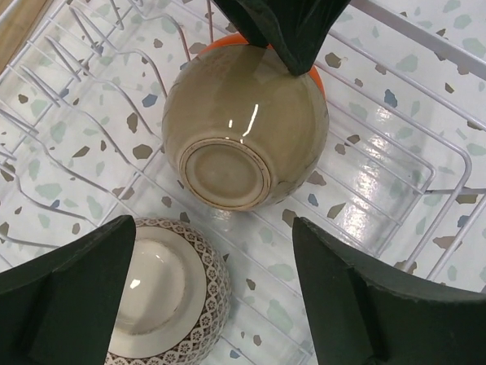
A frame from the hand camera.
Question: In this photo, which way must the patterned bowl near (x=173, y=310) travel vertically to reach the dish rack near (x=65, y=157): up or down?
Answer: up

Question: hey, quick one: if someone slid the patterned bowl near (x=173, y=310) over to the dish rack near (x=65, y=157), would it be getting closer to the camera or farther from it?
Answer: farther

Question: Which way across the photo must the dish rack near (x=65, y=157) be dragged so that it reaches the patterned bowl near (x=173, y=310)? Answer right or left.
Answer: right

